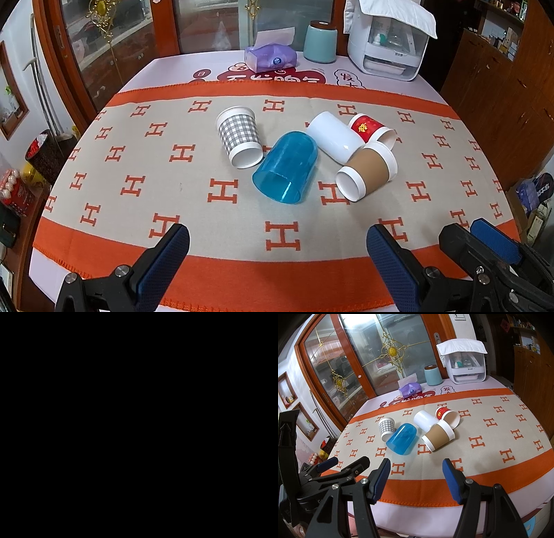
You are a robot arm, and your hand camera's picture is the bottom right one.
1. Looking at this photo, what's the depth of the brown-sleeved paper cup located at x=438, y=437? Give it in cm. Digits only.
29.2
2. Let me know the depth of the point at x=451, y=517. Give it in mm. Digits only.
176
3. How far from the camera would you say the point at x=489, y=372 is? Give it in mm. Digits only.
2011
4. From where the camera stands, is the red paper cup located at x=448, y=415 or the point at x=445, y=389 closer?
red paper cup located at x=448, y=415
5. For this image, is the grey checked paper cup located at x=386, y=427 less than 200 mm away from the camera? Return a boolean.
False
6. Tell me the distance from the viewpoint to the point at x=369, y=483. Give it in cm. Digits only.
7.6
